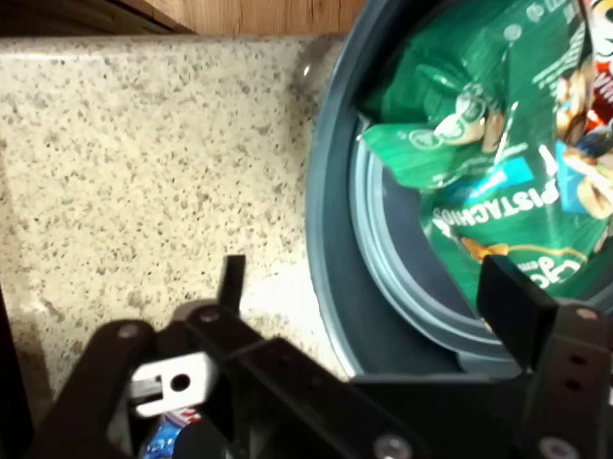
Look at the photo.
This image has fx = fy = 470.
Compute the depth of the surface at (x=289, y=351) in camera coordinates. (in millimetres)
95 mm.
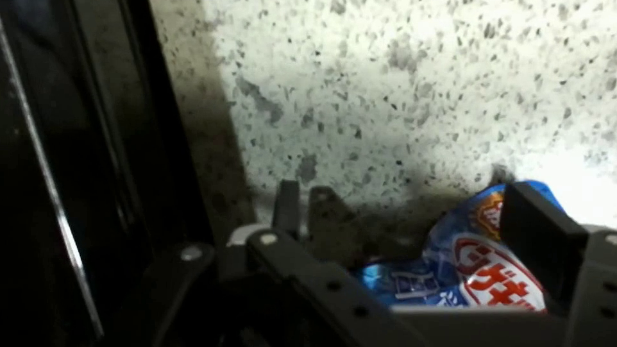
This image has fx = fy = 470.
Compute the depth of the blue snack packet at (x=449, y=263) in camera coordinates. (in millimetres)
184 mm.
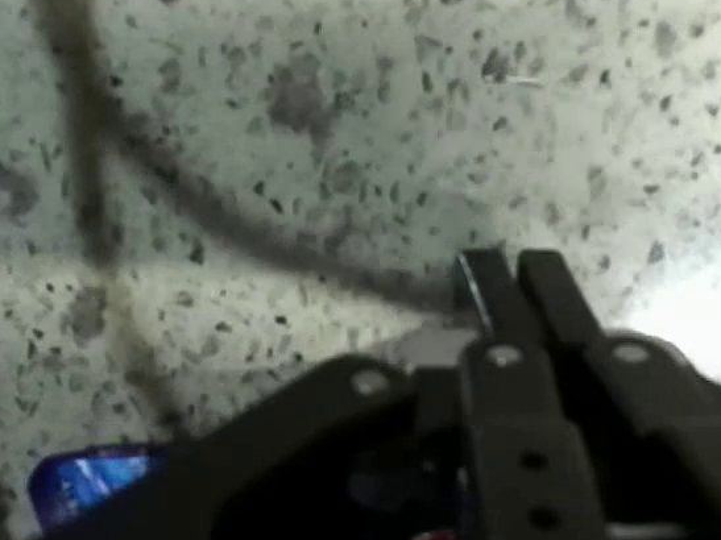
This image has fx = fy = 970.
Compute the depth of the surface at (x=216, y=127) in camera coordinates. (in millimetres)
173 mm.
